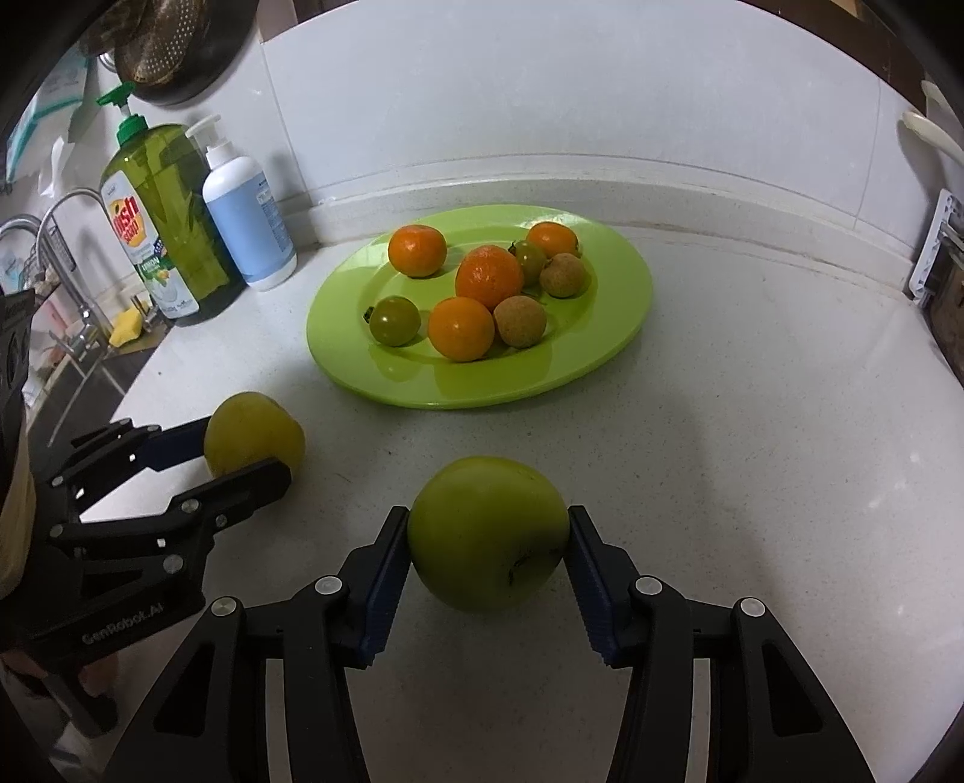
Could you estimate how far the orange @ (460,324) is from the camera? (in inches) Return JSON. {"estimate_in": 6.7}
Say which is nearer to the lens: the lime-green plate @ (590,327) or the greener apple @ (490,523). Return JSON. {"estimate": "greener apple"}
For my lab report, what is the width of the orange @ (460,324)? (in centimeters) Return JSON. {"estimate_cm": 3.3}
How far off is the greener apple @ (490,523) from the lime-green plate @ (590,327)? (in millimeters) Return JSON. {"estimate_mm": 128}
